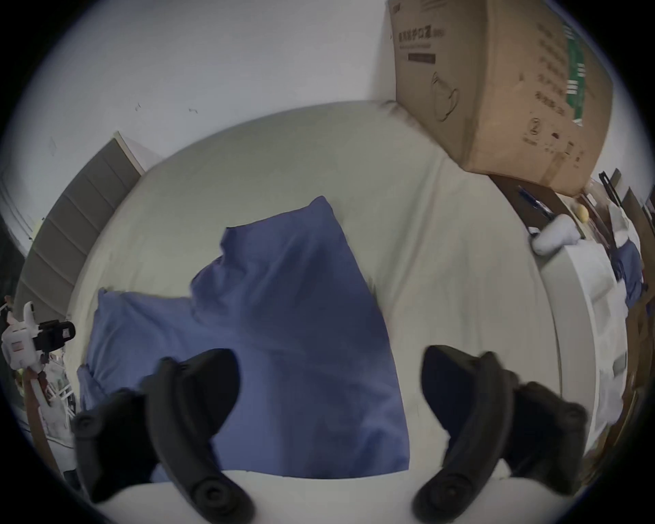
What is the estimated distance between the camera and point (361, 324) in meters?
0.172

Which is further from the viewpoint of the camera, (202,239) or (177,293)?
(202,239)

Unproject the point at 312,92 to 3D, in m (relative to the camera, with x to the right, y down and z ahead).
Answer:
(-0.061, -0.704, 0.603)

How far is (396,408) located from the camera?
5.09 inches

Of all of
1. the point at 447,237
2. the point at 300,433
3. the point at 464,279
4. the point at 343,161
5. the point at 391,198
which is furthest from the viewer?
the point at 343,161

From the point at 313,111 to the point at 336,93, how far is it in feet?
0.583

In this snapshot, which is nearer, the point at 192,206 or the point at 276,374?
the point at 276,374

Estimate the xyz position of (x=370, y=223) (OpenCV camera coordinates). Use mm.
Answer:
(55, -49, 239)

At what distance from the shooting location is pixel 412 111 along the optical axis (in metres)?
0.474

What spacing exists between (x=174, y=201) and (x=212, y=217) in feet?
0.694

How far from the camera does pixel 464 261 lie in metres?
0.192

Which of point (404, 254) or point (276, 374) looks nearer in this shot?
point (276, 374)

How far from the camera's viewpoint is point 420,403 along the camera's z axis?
0.419ft

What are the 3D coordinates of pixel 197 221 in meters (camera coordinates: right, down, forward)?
(-0.240, -0.075, 0.303)

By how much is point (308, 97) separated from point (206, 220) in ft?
2.322

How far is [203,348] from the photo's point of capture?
17.5 cm

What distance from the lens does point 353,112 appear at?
20.05 inches

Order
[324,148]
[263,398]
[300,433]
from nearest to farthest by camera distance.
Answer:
[300,433], [263,398], [324,148]

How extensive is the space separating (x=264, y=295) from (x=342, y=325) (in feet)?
0.289

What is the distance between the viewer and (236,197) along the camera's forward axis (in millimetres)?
319

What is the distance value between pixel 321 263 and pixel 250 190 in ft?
0.713

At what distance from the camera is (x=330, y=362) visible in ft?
0.519

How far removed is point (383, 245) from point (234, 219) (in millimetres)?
230
